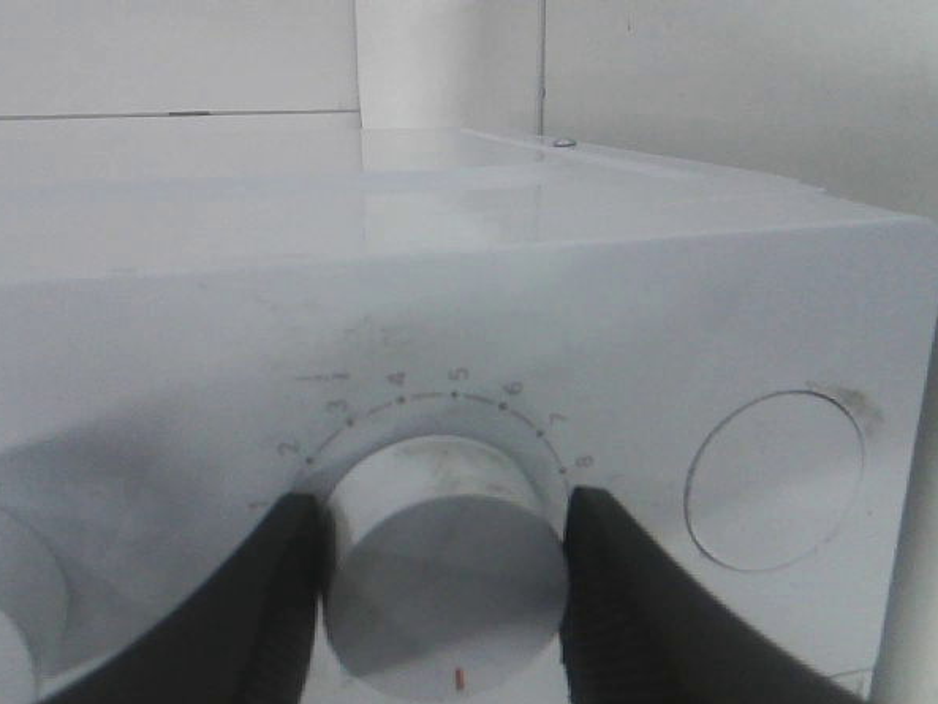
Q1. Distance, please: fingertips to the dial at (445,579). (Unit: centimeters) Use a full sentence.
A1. The Euclidean distance from the gripper fingertips to the dial at (445,579) is 1.0 cm.

